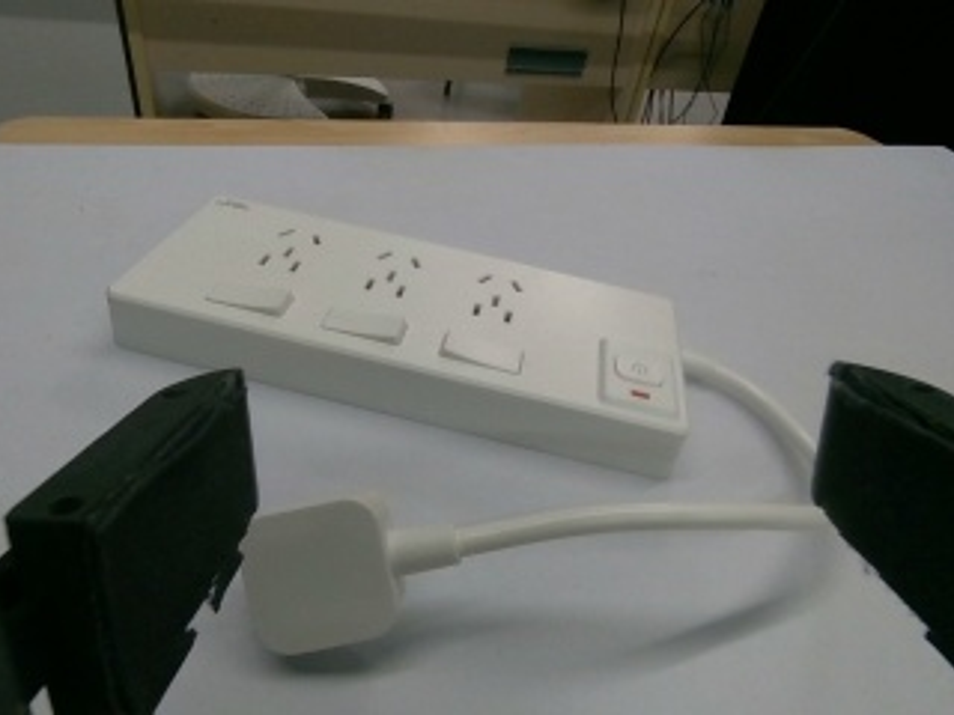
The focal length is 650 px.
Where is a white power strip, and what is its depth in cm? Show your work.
Pixel: (505, 350)
Opposite edges: (137, 262), (682, 393)
Size in the image = √((682 - 137)² + (393 - 262)²) = 561 px
True size ≈ 21.1 cm
Depth = focal length × true size / size in the image = 650 × 21.1 / 561 = 24.4 cm
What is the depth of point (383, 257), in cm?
27.8
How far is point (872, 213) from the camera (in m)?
0.470
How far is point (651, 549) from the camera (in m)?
0.212
